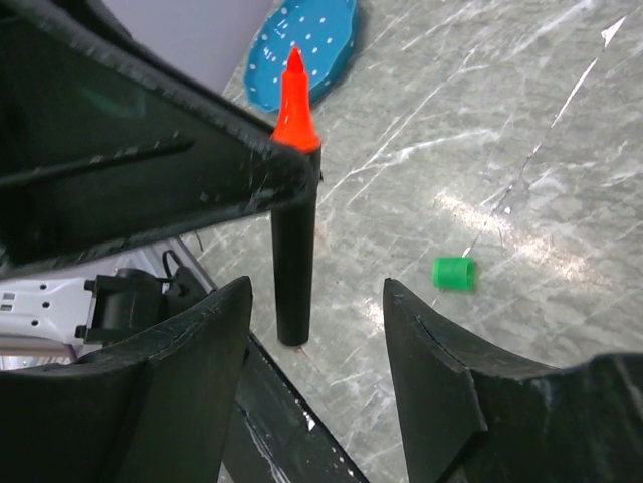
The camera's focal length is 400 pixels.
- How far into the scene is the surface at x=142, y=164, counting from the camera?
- Close to 10.5 centimeters.
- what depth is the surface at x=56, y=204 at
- About 10.3 centimeters from the camera.
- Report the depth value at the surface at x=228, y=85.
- About 65.3 centimeters from the camera.
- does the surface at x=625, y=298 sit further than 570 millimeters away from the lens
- Nope
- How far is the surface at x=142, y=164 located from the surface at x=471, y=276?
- 27.9 centimeters
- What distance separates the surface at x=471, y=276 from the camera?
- The surface at x=471, y=276 sits about 32.3 centimeters away.
